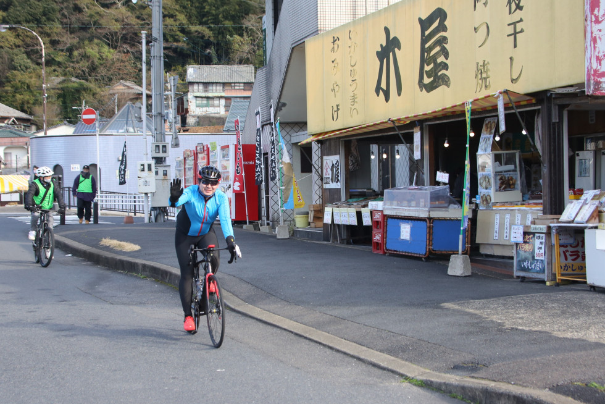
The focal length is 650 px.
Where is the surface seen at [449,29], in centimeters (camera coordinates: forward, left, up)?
(1125, -252, 295)

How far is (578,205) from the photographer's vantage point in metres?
8.56

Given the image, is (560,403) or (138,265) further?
(138,265)

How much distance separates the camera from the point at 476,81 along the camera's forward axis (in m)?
10.7

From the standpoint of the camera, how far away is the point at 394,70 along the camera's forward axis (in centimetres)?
1287

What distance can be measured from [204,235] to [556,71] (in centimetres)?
551

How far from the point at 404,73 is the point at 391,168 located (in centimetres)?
555

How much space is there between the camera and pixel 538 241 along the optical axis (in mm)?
9017

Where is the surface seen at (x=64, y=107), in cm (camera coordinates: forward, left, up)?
(6112, 2264, 901)

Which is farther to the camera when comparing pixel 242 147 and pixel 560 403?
pixel 242 147

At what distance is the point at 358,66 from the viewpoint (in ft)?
46.2

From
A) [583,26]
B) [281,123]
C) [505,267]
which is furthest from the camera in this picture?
[281,123]

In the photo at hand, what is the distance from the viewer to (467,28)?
10.8 m

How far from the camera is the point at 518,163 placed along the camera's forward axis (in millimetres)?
11138

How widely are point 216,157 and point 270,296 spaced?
12.1 meters

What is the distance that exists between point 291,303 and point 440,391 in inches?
139

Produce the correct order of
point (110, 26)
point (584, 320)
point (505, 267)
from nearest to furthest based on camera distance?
point (584, 320), point (505, 267), point (110, 26)

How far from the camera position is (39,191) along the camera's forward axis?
39.6ft

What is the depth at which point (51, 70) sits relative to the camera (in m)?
60.1

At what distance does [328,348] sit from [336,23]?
1091 cm

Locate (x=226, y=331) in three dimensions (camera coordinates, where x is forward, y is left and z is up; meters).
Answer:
(7.07, 0.83, -1.41)

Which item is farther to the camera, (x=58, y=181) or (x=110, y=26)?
(x=110, y=26)

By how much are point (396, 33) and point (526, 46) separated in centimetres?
362
